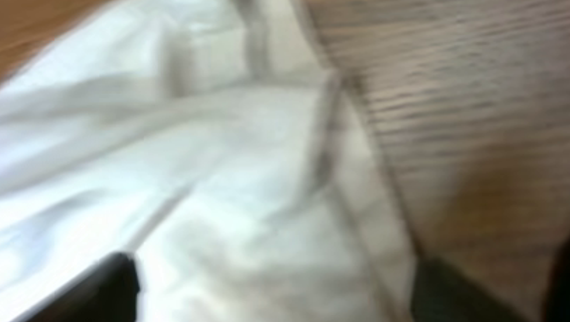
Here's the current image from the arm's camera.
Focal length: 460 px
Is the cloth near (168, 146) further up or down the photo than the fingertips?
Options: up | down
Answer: up
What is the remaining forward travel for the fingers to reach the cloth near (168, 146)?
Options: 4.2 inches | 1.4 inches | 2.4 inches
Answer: 4.2 inches
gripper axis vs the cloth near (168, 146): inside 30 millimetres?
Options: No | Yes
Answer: No
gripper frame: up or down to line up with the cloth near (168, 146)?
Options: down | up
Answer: down
